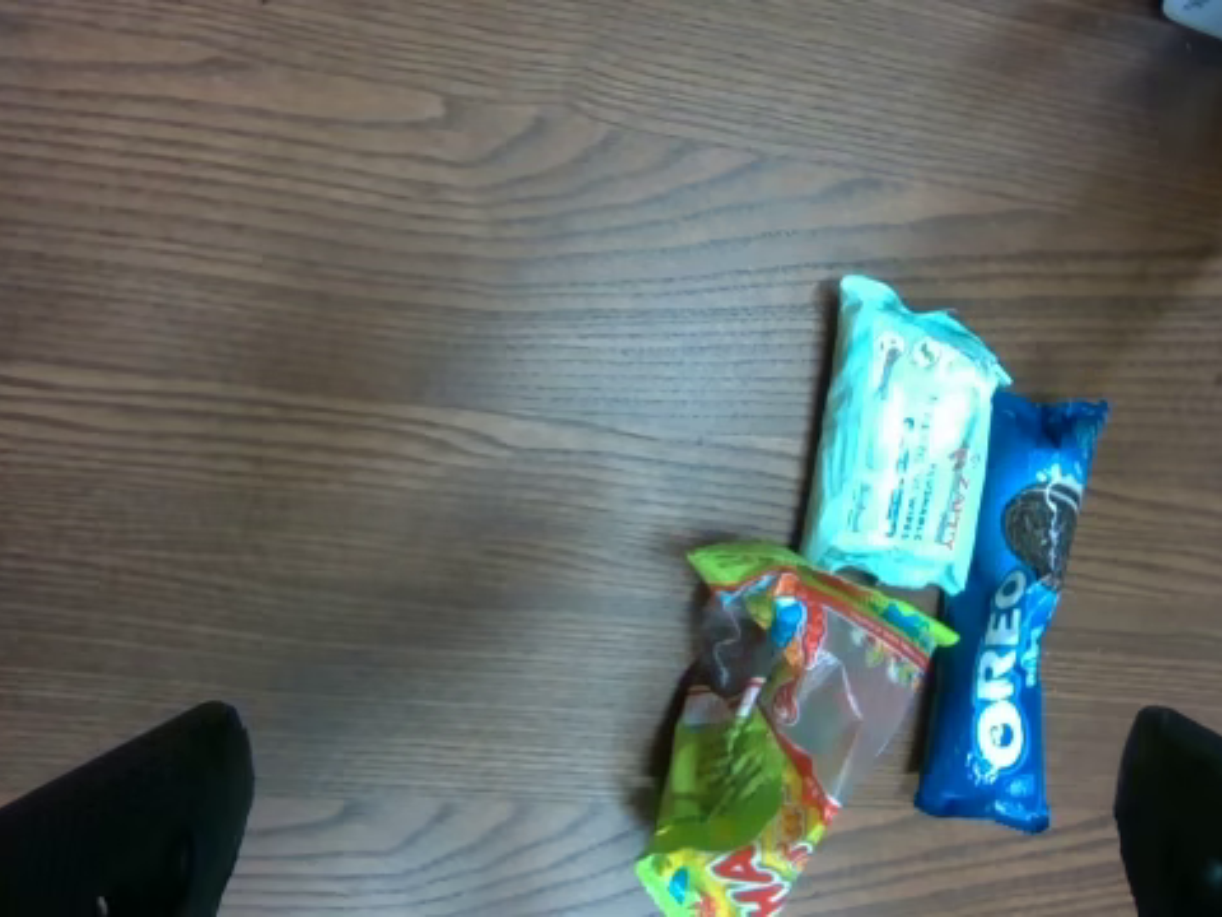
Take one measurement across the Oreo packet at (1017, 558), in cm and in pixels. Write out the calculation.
Real size ≈ 17.9 cm
Edge pixels: (982, 815), (1039, 406)
Apparent size = √((1039 - 982)² + (815 - 406)²) = 413 px
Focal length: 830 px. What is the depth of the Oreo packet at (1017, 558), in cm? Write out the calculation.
Depth = focal length · real size / apparent size = 830 · 17.9 / 413 = 36.0 cm
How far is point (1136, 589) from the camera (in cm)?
40.1
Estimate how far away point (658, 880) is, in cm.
32.2
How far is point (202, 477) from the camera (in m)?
0.316
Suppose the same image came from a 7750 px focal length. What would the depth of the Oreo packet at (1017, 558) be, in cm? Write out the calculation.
Depth = focal length · real size / apparent size = 7750 · 17.9 / 413 = 335.9 cm
